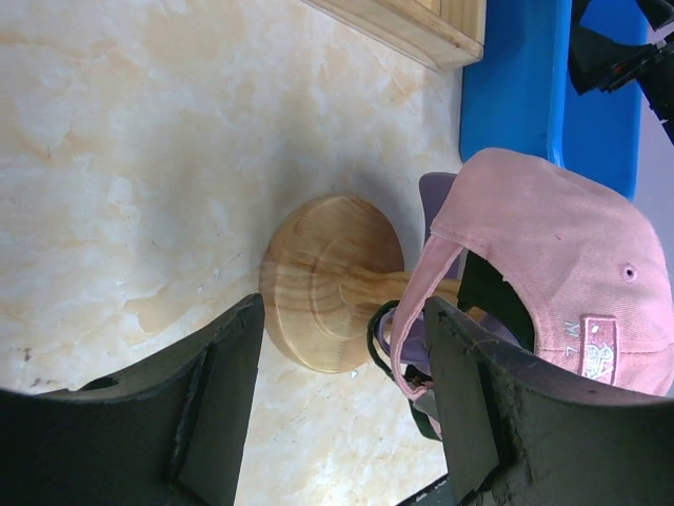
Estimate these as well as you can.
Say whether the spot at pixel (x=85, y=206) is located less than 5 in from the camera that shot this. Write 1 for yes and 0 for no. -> 0
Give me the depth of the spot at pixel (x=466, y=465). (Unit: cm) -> approximately 9.9 cm
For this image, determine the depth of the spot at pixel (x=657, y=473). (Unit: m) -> approximately 0.043 m
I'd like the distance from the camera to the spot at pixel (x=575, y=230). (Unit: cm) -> approximately 18.5 cm
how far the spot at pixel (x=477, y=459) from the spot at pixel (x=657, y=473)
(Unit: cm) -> approximately 5.2 cm
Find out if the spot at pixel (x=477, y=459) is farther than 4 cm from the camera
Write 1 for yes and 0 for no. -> 1
